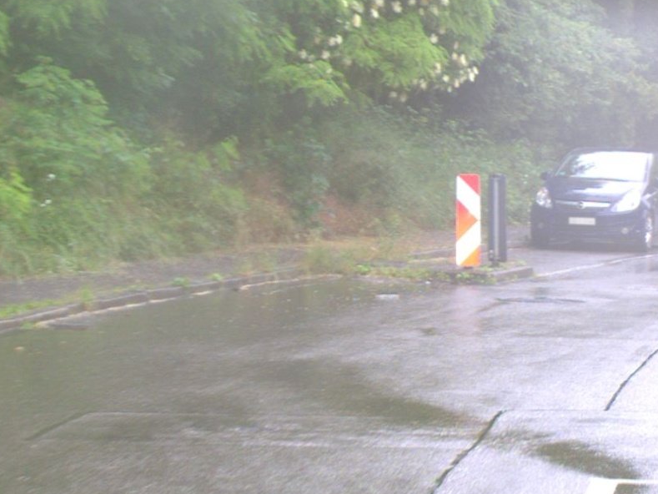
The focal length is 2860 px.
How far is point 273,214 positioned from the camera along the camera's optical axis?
3364 centimetres

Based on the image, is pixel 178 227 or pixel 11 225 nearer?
pixel 11 225

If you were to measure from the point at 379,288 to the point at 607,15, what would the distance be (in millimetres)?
19991

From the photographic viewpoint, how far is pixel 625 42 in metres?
49.5

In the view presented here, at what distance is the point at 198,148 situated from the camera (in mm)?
31686

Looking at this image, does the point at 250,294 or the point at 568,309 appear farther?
the point at 250,294

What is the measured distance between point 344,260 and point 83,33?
3740 millimetres

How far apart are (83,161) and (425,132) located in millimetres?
17059

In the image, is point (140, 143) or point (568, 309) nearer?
point (568, 309)

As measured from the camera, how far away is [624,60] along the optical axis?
162 feet

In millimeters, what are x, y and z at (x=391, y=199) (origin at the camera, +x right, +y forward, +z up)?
(837, 38346, 628)

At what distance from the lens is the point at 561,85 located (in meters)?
47.8

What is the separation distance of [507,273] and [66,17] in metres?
5.73

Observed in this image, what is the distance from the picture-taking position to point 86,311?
23520mm

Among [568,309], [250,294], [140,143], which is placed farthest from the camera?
[250,294]

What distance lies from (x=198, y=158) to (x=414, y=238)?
9.94 feet

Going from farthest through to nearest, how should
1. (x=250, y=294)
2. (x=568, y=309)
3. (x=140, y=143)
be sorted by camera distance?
(x=250, y=294) > (x=140, y=143) > (x=568, y=309)

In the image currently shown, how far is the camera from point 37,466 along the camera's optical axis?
44.0 feet

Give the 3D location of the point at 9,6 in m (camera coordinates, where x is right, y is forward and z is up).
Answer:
(-3.21, 28.73, 2.40)

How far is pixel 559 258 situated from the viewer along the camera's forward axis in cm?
3681

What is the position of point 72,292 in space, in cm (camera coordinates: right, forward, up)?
(-228, 2534, -40)

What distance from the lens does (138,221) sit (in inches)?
1154

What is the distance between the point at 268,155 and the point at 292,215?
98cm
